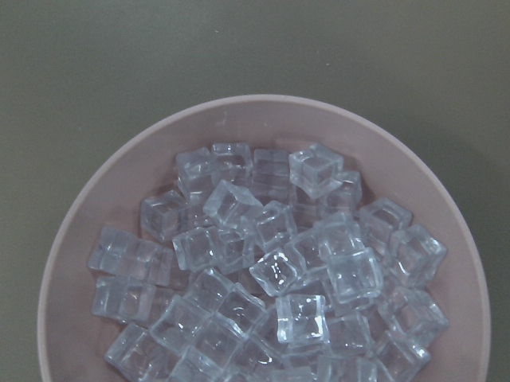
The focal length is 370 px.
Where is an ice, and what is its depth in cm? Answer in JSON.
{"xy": [315, 166], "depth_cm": 19.7}
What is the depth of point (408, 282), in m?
0.199
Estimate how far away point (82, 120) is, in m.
0.275
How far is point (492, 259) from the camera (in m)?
0.270
